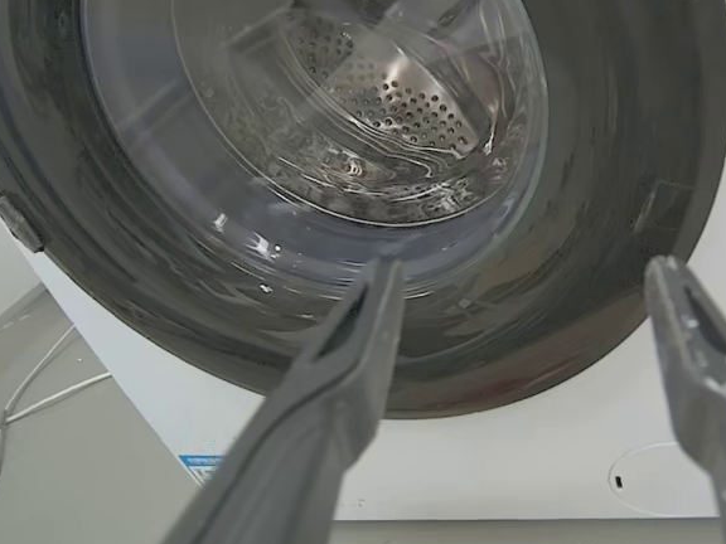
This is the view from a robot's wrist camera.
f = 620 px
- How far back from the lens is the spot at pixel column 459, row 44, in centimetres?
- About 38 cm
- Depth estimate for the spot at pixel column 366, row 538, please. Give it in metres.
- About 0.71 m
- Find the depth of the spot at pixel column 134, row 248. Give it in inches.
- About 20 in
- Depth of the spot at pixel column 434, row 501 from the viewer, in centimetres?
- About 63 cm
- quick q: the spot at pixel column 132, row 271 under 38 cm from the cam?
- No
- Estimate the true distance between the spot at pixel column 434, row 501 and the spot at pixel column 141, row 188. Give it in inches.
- About 16 in
